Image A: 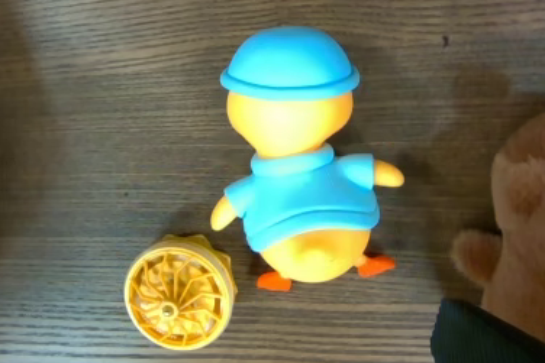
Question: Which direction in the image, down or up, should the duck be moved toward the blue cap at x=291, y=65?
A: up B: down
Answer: A

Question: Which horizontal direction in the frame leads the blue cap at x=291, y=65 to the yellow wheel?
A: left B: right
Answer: A

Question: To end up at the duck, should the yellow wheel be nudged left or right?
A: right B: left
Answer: A

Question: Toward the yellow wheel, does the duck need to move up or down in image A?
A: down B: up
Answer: A

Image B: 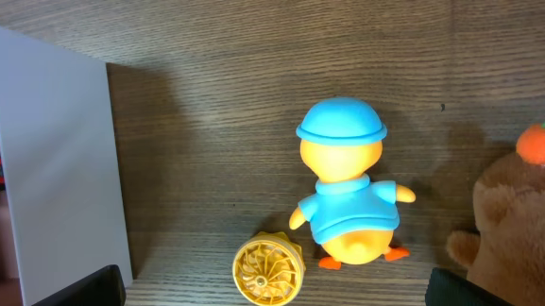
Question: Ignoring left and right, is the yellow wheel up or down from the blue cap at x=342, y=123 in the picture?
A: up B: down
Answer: B

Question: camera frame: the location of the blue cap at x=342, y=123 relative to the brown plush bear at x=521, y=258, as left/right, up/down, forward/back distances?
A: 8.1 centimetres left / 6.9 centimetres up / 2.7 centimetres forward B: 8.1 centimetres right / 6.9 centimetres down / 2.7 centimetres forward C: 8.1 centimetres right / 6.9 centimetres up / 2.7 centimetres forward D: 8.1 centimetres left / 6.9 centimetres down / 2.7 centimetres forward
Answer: A

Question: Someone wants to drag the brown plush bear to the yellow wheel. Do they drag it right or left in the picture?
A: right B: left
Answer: B

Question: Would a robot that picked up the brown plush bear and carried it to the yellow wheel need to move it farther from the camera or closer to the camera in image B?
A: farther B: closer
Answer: A

